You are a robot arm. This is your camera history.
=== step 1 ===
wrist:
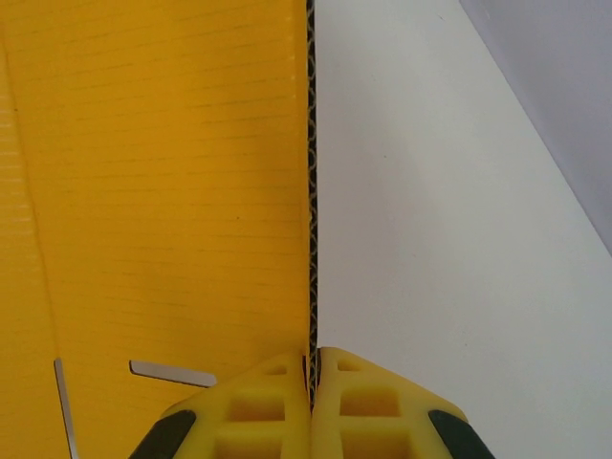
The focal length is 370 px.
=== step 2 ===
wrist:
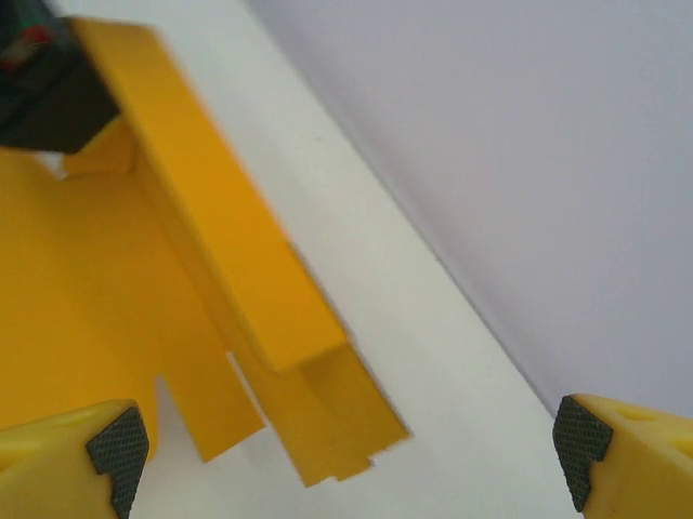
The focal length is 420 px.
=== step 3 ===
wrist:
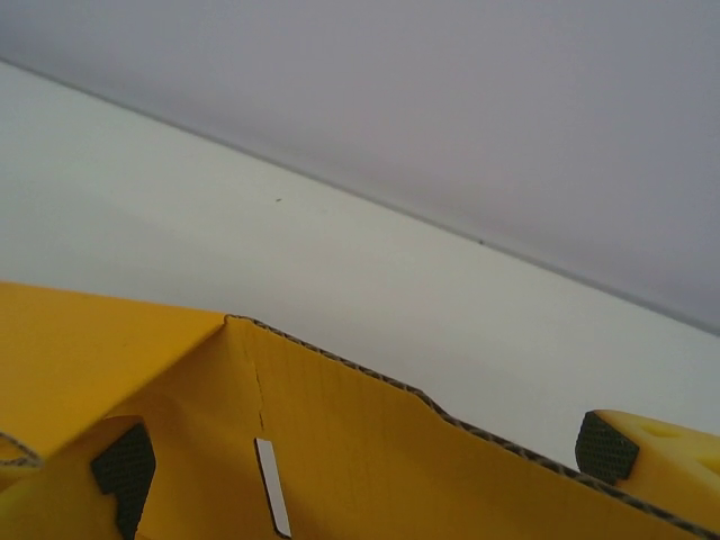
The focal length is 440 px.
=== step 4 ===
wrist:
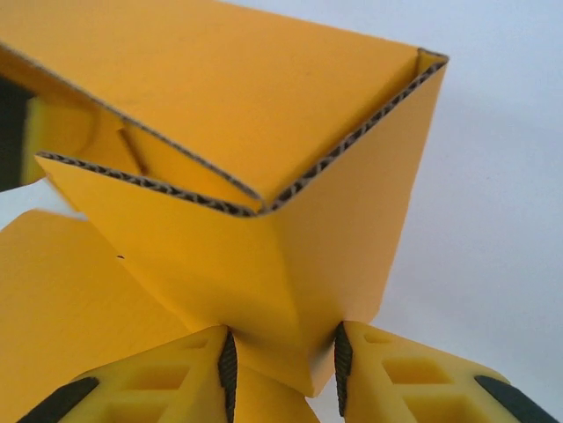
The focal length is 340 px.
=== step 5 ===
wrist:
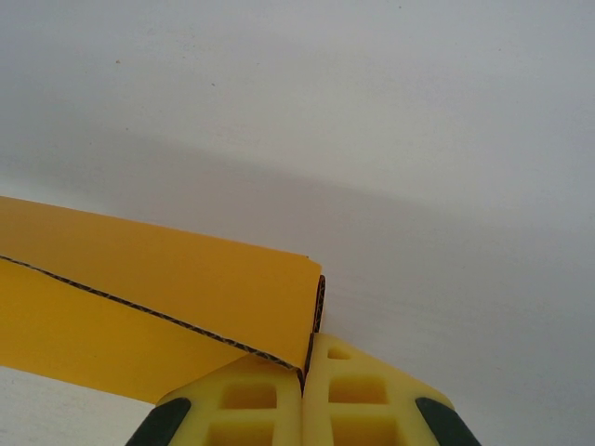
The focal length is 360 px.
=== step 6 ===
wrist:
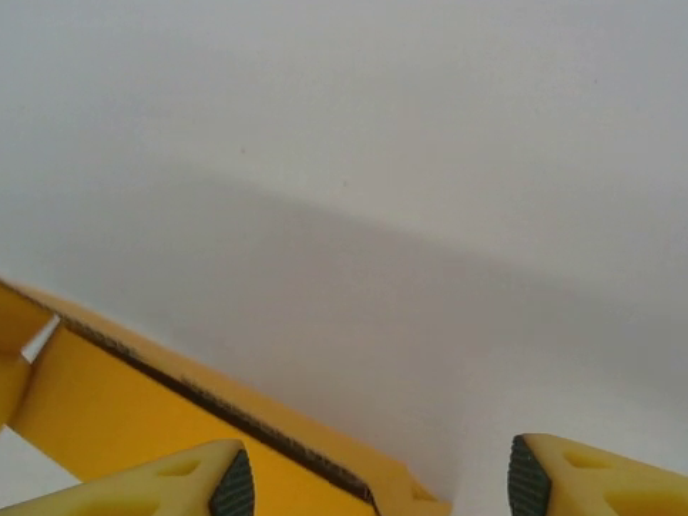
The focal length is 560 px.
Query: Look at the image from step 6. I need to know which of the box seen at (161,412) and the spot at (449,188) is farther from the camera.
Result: the spot at (449,188)
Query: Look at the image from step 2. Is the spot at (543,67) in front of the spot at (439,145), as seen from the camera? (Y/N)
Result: Y
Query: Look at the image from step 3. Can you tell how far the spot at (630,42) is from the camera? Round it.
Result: 0.32 metres
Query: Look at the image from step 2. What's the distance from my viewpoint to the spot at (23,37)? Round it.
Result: 0.16 metres
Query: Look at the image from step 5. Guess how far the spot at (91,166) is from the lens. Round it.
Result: 0.24 metres
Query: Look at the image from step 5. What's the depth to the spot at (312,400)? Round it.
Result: 0.06 metres
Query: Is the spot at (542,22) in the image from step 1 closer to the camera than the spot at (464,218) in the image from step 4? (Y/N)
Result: N
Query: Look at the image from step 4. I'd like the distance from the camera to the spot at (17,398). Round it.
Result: 0.15 metres
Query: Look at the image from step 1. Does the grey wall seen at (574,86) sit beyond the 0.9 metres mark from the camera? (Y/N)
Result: N
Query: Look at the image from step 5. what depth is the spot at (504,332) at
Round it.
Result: 0.19 metres
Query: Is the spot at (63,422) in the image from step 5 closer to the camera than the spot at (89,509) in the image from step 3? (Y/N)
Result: N
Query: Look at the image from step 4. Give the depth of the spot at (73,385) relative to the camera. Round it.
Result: 0.06 metres
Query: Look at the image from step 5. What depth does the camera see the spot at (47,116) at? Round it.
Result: 0.26 metres
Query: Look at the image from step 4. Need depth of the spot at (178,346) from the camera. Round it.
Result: 0.08 metres
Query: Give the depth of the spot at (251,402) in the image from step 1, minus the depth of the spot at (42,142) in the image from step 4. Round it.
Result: -0.06 metres
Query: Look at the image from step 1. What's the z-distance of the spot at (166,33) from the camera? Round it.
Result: 0.10 metres
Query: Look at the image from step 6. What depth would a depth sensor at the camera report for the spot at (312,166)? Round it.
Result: 0.34 metres
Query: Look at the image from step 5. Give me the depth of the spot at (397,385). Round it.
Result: 0.07 metres
